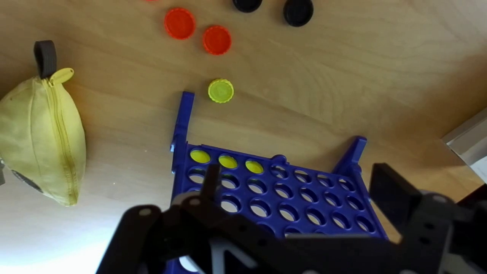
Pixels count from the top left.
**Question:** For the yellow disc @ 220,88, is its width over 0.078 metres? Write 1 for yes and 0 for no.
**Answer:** 0

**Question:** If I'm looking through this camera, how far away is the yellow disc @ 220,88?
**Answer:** Relative to the camera, the yellow disc @ 220,88 sits at a depth of 0.348 metres.

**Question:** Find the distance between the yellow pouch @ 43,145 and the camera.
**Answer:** The camera depth at the yellow pouch @ 43,145 is 0.326 metres.

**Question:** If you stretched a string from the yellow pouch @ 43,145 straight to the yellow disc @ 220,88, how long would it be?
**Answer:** The distance from the yellow pouch @ 43,145 to the yellow disc @ 220,88 is 0.218 metres.

